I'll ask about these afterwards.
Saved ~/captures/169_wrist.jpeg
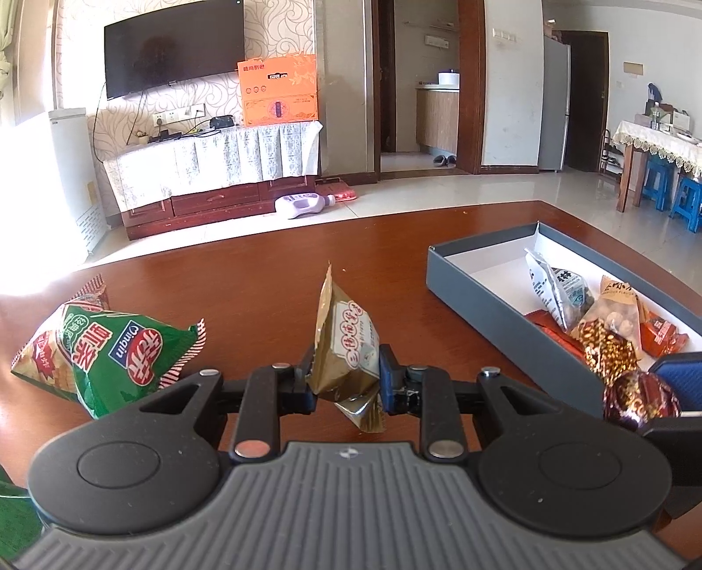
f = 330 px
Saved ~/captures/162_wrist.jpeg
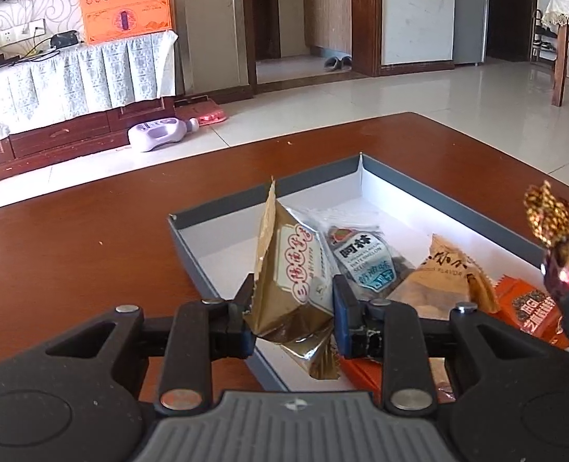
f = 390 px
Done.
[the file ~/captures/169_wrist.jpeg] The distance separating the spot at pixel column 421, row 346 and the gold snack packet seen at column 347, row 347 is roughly 0.13 m.
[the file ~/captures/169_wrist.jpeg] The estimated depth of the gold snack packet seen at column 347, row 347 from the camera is 0.12 m.
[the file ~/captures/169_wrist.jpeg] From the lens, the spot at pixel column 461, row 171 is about 2.70 m away.
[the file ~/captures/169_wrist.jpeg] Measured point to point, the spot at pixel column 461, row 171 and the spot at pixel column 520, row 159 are 0.67 m apart.
